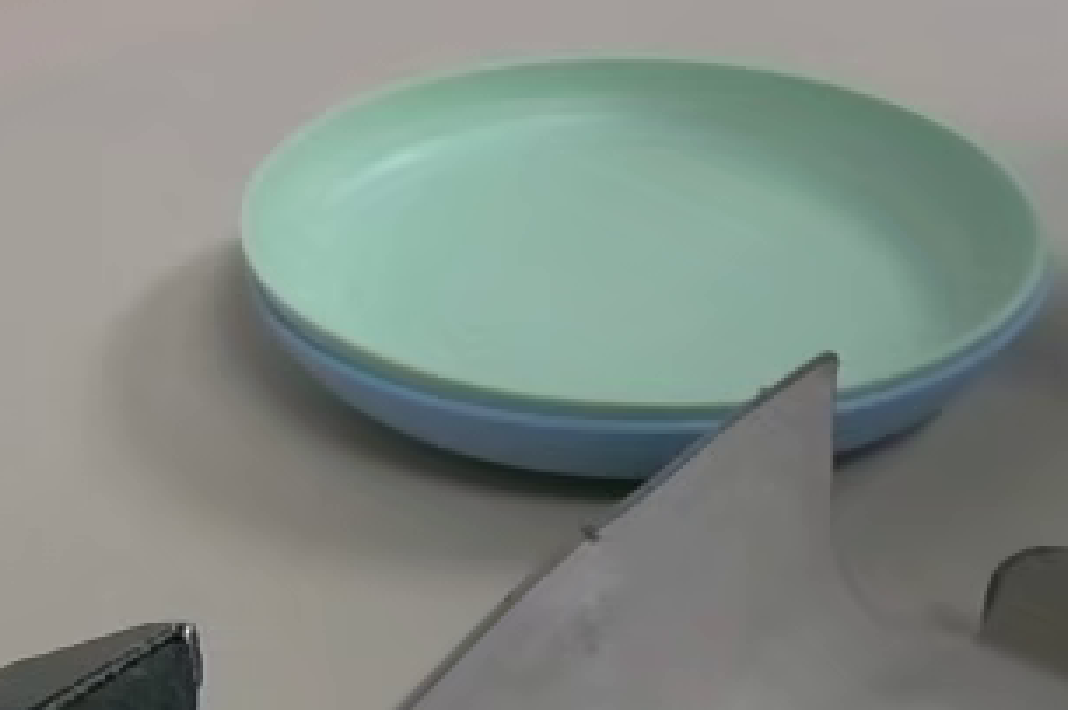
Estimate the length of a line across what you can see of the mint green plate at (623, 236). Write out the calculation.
Physical size ~ 19.0 cm
Opposite edges: (243, 236), (1038, 236)
Apparent size = 1038 - 243 = 795 px
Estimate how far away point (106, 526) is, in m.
0.287
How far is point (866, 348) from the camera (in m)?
0.326
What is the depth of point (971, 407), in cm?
31.5
